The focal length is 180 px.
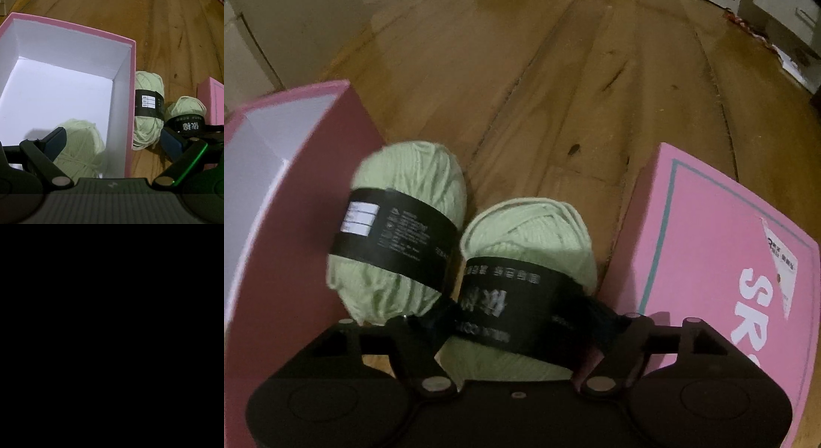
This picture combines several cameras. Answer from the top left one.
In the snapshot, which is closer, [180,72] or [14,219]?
[14,219]

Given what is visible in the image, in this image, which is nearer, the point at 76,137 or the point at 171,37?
the point at 76,137

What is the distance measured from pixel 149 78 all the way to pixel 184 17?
0.437m

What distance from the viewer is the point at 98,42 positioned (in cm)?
24.6

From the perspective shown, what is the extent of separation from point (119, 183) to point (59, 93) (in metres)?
0.250

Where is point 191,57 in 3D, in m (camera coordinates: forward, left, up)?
(0.436, -0.223, 0.147)

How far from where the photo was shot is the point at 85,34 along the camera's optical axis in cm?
23.3

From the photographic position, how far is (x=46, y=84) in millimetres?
288

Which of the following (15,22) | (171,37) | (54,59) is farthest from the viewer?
(171,37)

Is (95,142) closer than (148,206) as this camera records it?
No

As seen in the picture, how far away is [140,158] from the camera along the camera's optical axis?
286 mm

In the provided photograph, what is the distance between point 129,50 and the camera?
0.254 meters

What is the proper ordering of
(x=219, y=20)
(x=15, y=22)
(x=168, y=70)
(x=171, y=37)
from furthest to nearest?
(x=219, y=20), (x=171, y=37), (x=168, y=70), (x=15, y=22)

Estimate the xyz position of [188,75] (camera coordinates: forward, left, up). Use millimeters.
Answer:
(401, -191, 88)

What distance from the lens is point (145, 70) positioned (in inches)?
14.27

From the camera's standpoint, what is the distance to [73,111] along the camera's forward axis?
284 mm

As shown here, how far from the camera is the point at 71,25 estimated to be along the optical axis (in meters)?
0.219

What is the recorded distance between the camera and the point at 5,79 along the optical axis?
0.840 feet

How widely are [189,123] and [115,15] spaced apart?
1.104 feet

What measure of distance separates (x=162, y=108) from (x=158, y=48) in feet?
0.708

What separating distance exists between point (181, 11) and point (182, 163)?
0.648 metres

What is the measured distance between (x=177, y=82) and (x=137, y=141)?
200 mm

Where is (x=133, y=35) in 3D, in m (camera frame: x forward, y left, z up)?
(0.398, -0.054, 0.184)
